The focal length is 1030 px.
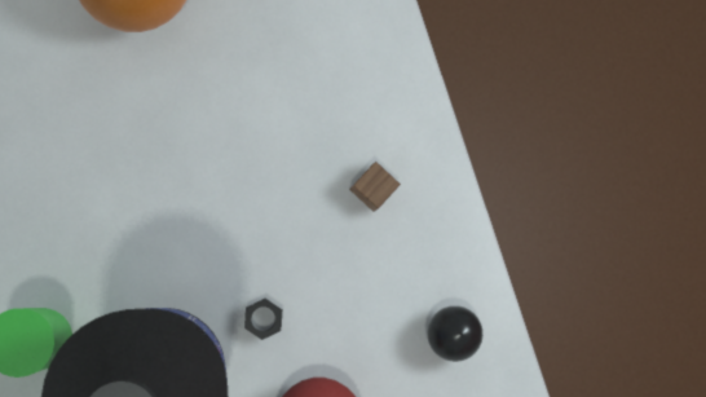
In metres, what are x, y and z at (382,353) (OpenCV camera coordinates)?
(0.021, 0.112, 0.739)

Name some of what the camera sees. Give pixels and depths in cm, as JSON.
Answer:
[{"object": "ball", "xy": [455, 334], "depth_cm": 70.8}, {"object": "nut", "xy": [273, 327], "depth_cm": 71.8}]

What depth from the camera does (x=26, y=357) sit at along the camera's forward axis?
2.063 ft

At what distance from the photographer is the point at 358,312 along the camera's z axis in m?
0.740

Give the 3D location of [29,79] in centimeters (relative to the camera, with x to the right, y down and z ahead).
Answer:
(-22.8, -8.4, 72.7)

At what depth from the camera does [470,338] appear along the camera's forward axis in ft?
2.327

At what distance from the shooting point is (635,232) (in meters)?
1.561

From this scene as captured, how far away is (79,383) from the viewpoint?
451 mm

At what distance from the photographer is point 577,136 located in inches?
61.58

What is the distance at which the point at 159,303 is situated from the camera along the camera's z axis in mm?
723

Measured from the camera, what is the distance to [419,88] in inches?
30.04
